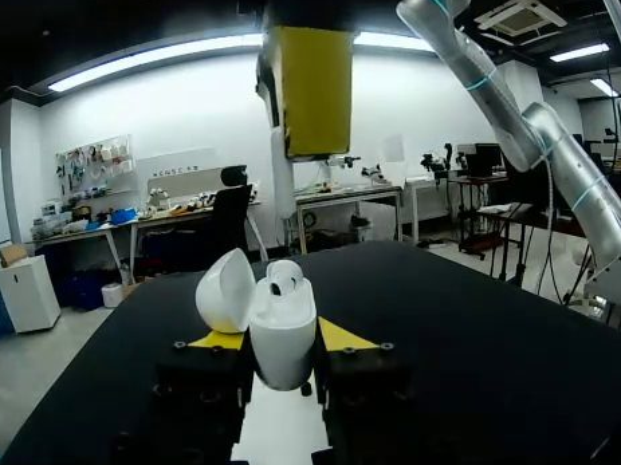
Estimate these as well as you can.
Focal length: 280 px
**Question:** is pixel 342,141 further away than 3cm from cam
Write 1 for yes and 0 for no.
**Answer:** 1

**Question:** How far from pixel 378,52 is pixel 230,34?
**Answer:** 191cm

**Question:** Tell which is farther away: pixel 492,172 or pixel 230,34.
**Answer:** Pixel 492,172

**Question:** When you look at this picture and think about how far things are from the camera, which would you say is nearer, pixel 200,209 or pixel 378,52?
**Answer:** Pixel 200,209

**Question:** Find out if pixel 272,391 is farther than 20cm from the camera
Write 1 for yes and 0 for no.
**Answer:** 1

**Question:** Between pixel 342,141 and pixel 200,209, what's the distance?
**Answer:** 255cm

